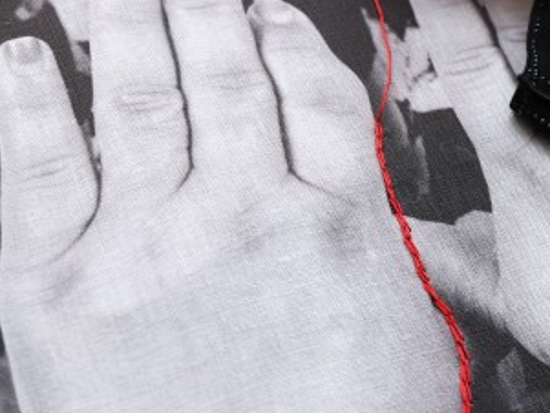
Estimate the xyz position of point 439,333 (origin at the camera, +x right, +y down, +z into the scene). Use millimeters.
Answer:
(80, 62, 572)

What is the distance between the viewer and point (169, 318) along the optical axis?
57cm

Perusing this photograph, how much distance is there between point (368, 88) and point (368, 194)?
0.07m

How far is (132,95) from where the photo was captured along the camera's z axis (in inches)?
25.5

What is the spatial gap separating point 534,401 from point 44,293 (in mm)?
236

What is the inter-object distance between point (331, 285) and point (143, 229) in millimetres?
98

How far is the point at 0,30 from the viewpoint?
671 millimetres

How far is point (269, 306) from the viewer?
572 mm

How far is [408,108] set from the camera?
2.16 ft

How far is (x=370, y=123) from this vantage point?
0.65 m

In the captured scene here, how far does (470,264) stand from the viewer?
60 centimetres

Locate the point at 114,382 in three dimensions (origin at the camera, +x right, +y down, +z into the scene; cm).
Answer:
(-7, 8, 55)

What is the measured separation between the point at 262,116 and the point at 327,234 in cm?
8

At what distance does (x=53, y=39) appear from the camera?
67 cm

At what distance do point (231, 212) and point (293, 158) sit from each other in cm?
5

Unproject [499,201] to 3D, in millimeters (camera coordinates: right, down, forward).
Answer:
(121, -2, 624)

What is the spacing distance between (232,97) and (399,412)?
0.67 feet

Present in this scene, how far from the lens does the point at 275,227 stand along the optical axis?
60 centimetres

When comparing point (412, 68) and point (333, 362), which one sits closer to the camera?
point (333, 362)

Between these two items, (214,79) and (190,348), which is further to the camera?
(214,79)
